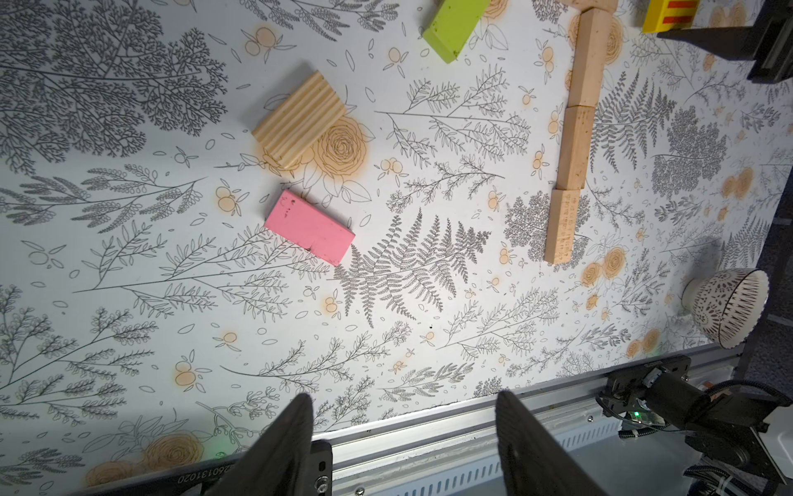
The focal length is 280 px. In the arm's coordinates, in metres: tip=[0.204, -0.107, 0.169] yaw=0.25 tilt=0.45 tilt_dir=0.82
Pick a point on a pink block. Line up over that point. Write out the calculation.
Pink block: pixel (295, 221)
Going straight down, the gripper lands at: (331, 269)
Error right in the picture: about -0.025 m
Error up in the picture: about 0.043 m
Picture right, in the arm's axes = (cos(yaw), sin(yaw)) = (cos(0.25), sin(0.25)) = (0.969, 0.247)
Picture up, in the arm's axes = (-sin(yaw), cos(yaw)) = (-0.247, 0.969)
Move = error right * picture right + error up * picture up = -0.025 * (0.969, 0.247) + 0.043 * (-0.247, 0.969) = (-0.035, 0.035) m
Goal = tip + move = (0.204, -0.107) + (-0.035, 0.035) = (0.169, -0.072) m
Distance to move = sqrt((-0.035)^2 + 0.035^2) = 0.049 m
Already lined up (within 0.02 m)? 0.049 >= 0.02, so no
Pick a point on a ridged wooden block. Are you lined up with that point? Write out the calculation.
Ridged wooden block: pixel (312, 109)
Going straight down, the gripper lands at: (331, 269)
Error right in the picture: about -0.008 m
Error up in the picture: about 0.113 m
Picture right, in the arm's axes = (cos(yaw), sin(yaw)) = (cos(0.25), sin(0.25)) = (0.969, 0.247)
Picture up, in the arm's axes = (-sin(yaw), cos(yaw)) = (-0.247, 0.969)
Move = error right * picture right + error up * picture up = -0.008 * (0.969, 0.247) + 0.113 * (-0.247, 0.969) = (-0.036, 0.108) m
Goal = tip + move = (0.204, -0.107) + (-0.036, 0.108) = (0.168, 0.001) m
Distance to move = sqrt((-0.036)^2 + 0.108^2) = 0.114 m
Lined up (within 0.02 m)? 0.114 >= 0.02, so no
